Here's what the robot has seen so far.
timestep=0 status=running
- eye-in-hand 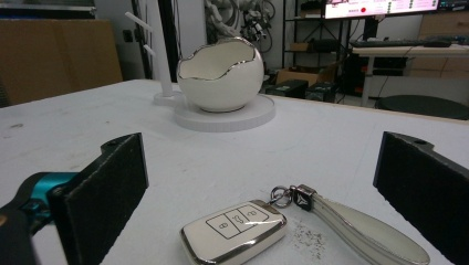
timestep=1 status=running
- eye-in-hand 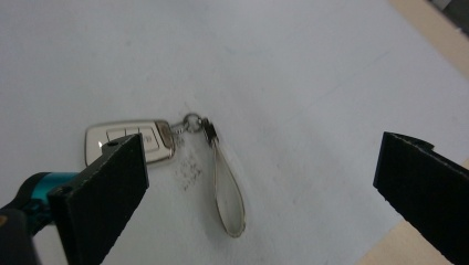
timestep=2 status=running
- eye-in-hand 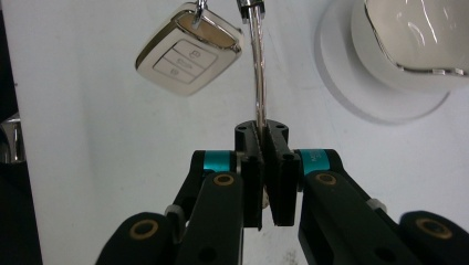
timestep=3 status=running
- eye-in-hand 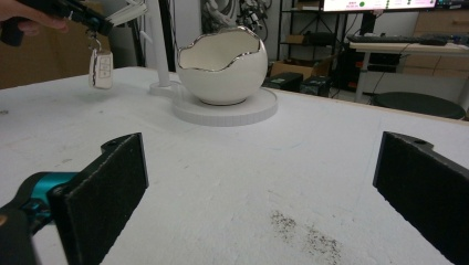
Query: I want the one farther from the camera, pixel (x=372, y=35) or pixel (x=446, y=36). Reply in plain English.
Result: Pixel (x=372, y=35) is more distant.
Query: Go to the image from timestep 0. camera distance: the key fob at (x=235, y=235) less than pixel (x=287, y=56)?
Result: yep
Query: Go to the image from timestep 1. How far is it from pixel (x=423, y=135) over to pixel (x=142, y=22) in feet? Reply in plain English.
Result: Approximately 1 foot.
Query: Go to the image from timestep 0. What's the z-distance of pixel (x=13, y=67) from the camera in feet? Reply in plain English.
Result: That's 5 feet.
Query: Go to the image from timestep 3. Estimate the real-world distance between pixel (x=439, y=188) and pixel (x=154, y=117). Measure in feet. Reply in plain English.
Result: About 1 foot apart.
